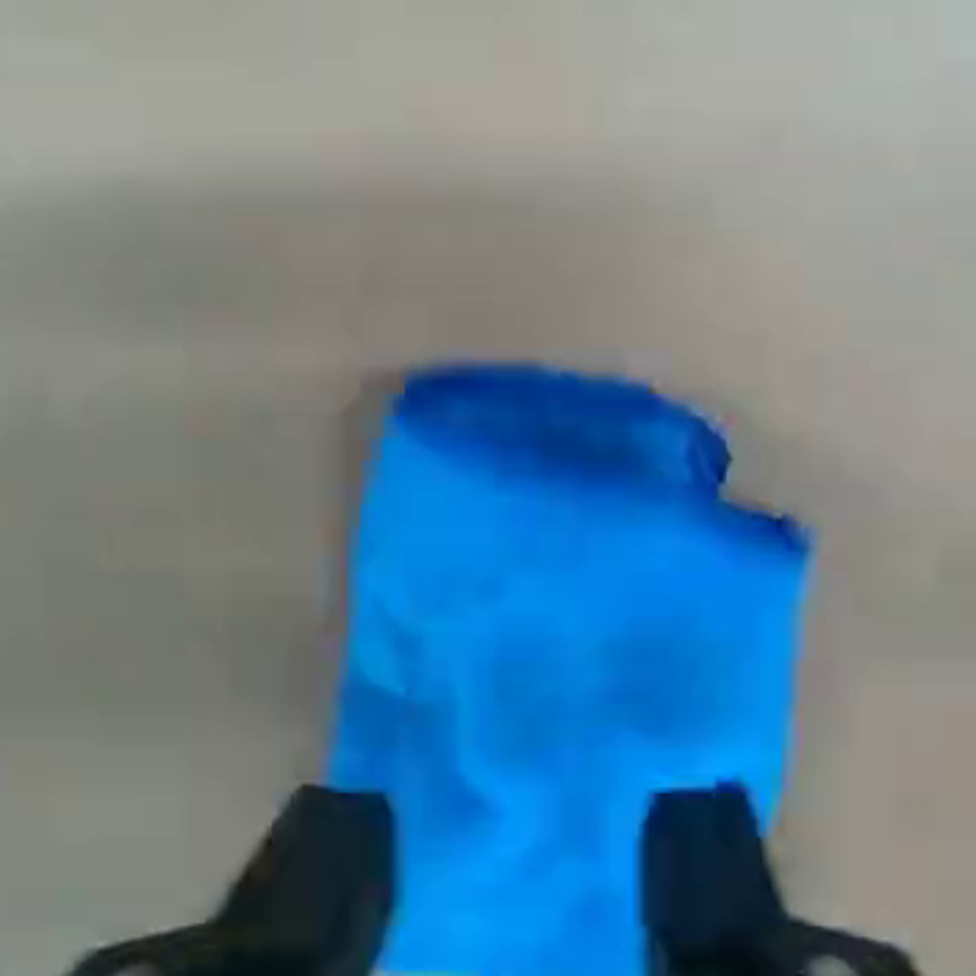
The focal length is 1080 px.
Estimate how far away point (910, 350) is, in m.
0.237
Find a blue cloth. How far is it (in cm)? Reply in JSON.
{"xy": [572, 622], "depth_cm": 22.5}
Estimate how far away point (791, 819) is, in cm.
27.5
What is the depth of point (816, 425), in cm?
24.1
